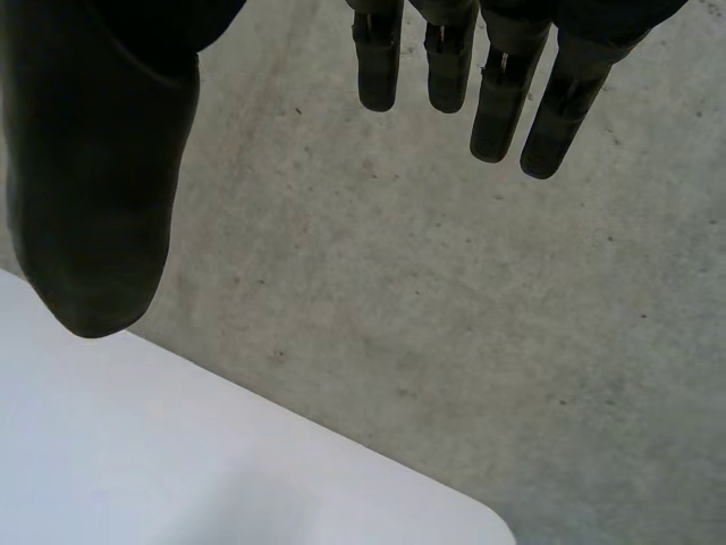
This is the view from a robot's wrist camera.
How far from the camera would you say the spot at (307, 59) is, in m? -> 0.652 m
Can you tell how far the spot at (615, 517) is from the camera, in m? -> 0.721 m
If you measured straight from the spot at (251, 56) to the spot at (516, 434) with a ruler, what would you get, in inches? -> 28.0 in
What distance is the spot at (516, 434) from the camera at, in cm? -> 71.2 cm
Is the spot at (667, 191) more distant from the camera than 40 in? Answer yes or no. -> no
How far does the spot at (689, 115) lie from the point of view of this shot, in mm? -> 641 mm
